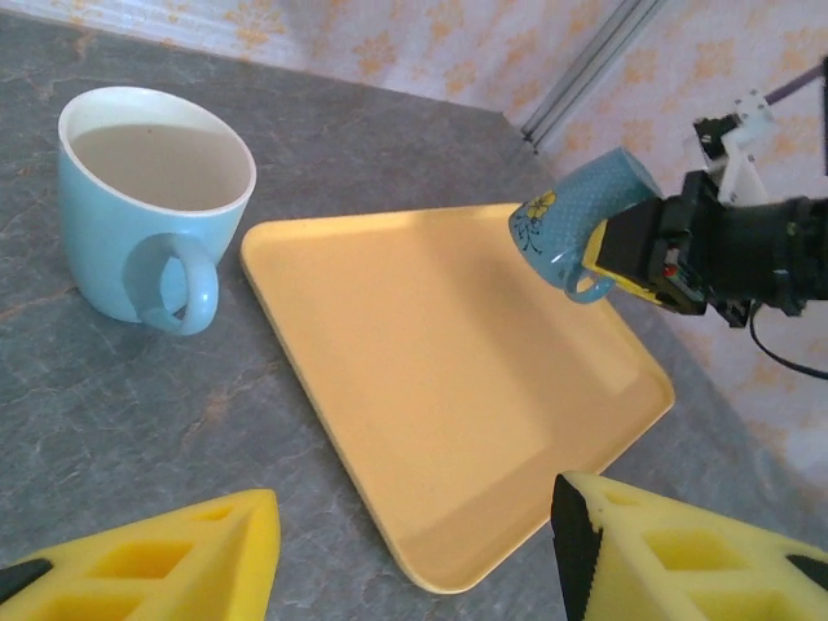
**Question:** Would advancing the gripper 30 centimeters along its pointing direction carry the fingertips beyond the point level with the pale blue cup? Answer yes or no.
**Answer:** yes

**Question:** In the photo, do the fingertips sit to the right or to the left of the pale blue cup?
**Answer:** right

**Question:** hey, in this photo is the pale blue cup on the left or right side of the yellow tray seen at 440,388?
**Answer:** left

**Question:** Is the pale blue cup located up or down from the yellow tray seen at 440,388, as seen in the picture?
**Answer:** up

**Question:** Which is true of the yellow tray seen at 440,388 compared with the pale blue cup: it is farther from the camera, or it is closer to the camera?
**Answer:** farther

